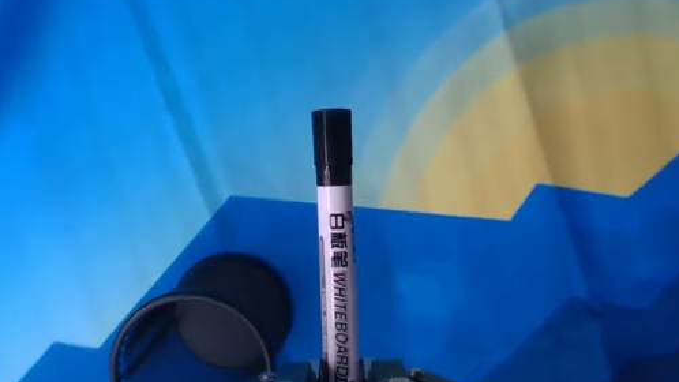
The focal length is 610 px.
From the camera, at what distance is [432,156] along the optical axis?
40.6 centimetres

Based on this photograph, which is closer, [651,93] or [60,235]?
[651,93]

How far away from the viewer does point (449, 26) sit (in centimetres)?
39.1

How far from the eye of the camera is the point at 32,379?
45.4 centimetres

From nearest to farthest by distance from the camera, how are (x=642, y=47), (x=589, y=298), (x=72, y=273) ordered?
1. (x=642, y=47)
2. (x=589, y=298)
3. (x=72, y=273)

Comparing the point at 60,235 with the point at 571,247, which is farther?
the point at 60,235

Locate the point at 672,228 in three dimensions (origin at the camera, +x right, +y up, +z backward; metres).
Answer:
(0.218, -0.024, -0.400)

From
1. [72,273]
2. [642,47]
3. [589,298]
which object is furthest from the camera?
[72,273]

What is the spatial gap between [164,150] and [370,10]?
0.166m

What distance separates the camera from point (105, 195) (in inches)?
16.88

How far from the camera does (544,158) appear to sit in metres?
0.399

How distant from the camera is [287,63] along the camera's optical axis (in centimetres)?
40.4

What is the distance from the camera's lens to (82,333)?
0.446 m

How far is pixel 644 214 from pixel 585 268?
1.99 inches

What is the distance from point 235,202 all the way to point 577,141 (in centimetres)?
23.0

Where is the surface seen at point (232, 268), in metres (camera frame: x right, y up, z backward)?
(-0.070, -0.050, -0.402)

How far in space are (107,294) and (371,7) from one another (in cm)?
26.9

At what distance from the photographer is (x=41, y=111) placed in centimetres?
42.3

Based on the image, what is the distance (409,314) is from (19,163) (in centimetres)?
28.8

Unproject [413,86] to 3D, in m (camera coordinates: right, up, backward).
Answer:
(0.048, 0.068, -0.399)

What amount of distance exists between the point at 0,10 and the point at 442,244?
0.330m

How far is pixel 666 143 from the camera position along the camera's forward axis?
39.1cm
